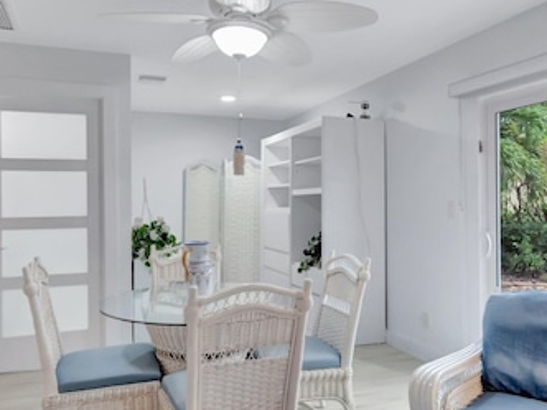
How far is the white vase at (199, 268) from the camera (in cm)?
273.8
